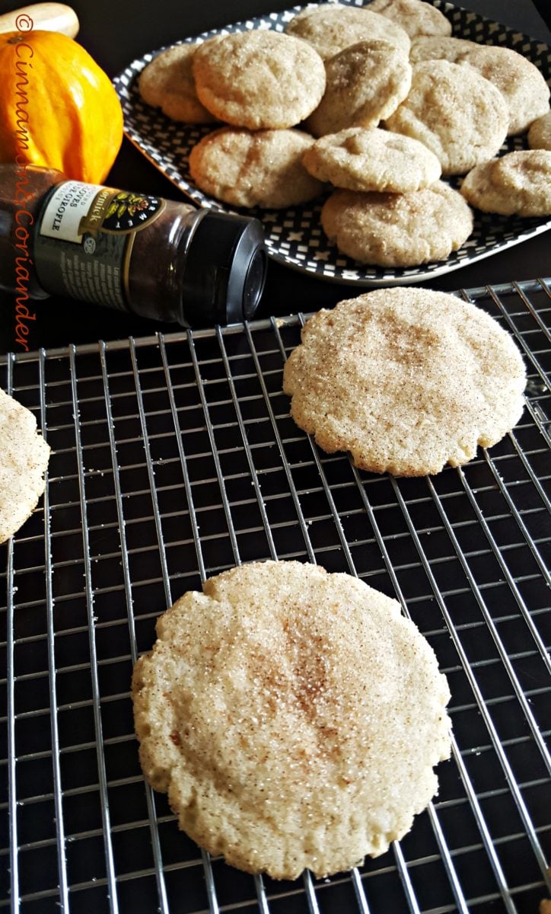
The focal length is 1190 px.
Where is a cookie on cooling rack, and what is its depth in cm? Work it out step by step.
Pixel: (291, 717)
Endpoints: (173, 605), (406, 830)
Span in the image = √((406 - 173)² + (830 - 605)²) = 324 px
Real span ≈ 9.1 cm
Distance from the camera = focal length · real span / span in the image = 1190 · 9.1 / 324 = 33.4 cm
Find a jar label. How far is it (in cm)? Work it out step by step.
Pixel: (90, 241)
Endpoints: (63, 294), (117, 190)
Span in the image = √((117 - 63)² + (294 - 190)²) = 117 px
Real span ≈ 4.2 cm
Distance from the camera = focal length · real span / span in the image = 1190 · 4.2 / 117 = 42.7 cm
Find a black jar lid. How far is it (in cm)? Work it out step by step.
Pixel: (223, 270)
Endpoints: (210, 325), (235, 215)
Span in the image = √((235 - 210)² + (325 - 215)²) = 113 px
Real span ≈ 4.0 cm
Distance from the camera = focal length · real span / span in the image = 1190 · 4.0 / 113 = 42.1 cm
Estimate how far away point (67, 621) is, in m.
0.36
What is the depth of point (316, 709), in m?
0.33
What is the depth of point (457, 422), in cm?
39.3
